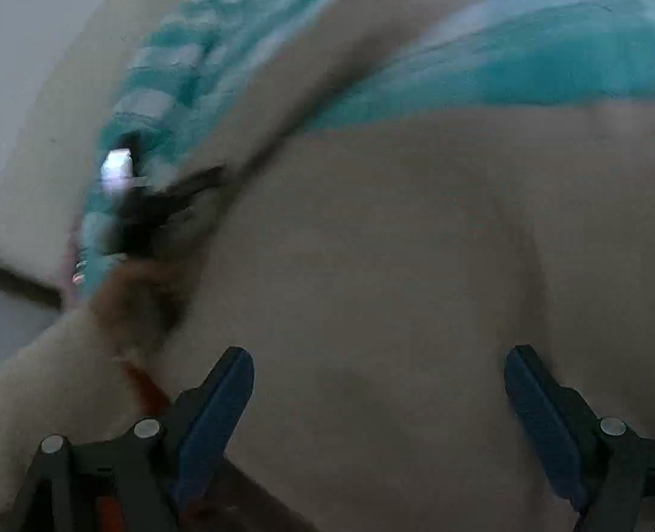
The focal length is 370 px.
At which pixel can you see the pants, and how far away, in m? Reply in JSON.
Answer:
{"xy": [521, 248], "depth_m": 0.117}

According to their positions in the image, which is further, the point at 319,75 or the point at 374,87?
the point at 319,75

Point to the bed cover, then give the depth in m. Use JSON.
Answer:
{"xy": [642, 38], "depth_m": 0.091}

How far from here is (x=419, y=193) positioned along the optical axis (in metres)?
0.17

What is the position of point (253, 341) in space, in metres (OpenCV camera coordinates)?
(-0.046, 0.047, 0.225)

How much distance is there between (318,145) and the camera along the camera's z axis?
0.25 m

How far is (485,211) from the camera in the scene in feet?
0.44

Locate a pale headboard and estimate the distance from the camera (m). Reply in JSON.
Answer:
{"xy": [89, 80], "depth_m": 0.973}

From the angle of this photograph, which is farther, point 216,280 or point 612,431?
point 216,280

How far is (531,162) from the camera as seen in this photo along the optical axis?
0.404 ft

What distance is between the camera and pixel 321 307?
0.19m

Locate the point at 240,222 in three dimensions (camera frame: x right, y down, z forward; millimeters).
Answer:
(-74, -36, 304)

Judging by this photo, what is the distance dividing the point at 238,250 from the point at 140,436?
0.22m

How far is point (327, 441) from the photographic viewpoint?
15.5 centimetres

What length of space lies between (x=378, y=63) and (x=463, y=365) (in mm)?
213

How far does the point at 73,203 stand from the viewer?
0.97 m

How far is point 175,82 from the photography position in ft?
2.63

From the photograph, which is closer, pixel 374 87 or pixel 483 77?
pixel 483 77

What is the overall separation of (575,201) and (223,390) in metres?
0.13

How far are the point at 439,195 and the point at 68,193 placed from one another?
1.22 m
